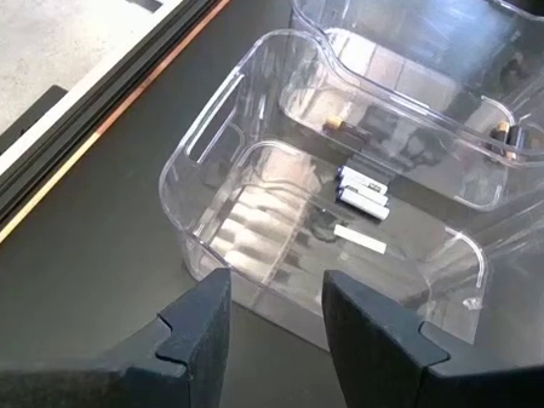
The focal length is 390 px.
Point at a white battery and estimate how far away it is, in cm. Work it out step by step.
Location: (350, 195)
Edges: (340, 191), (388, 214)
Size in pixels = √((388 - 340)² + (214 - 191)²) = 53 px
Actual size ≈ 4.3 cm
Depth = focal length · actual size / size in pixels = 390 · 4.3 / 53 = 31.6 cm
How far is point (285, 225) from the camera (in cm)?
31.0
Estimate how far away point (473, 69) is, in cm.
42.2
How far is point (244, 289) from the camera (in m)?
0.281
